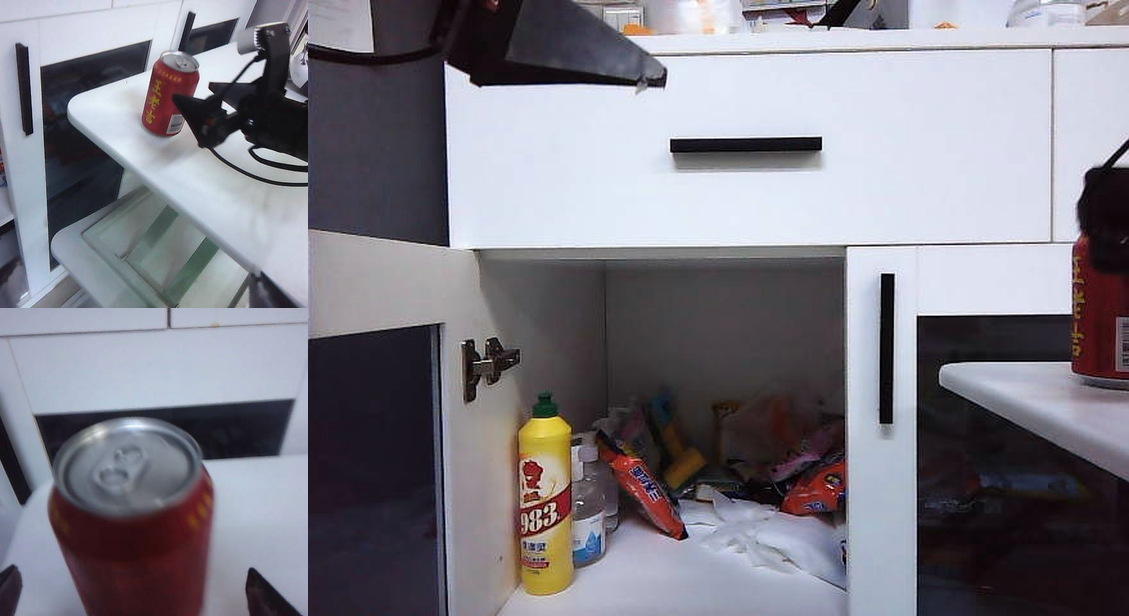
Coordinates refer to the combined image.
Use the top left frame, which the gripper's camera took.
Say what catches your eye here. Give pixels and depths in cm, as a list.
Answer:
- table (222, 206): 36.5 cm

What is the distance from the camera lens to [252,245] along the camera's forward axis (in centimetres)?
33.2

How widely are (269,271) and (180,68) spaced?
0.26 m

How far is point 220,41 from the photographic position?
0.84 metres

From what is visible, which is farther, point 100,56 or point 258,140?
point 100,56

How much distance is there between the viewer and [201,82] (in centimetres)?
60.0

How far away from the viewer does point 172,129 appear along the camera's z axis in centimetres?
43.1

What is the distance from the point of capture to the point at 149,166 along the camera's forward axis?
1.279ft

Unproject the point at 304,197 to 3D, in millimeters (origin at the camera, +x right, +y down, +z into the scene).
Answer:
(213, 62, 408)

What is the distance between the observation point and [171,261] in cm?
70.2

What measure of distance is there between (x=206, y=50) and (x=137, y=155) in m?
0.52

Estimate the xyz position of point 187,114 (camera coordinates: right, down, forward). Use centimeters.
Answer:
(4.0, -4.8, 34.4)

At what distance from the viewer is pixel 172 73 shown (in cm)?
36.6

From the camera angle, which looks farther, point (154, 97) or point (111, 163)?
point (111, 163)

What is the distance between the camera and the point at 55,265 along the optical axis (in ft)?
2.93

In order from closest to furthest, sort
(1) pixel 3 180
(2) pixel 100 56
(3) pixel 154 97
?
(3) pixel 154 97, (2) pixel 100 56, (1) pixel 3 180

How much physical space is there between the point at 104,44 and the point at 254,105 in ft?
1.00

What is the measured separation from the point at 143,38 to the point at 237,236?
41.0cm
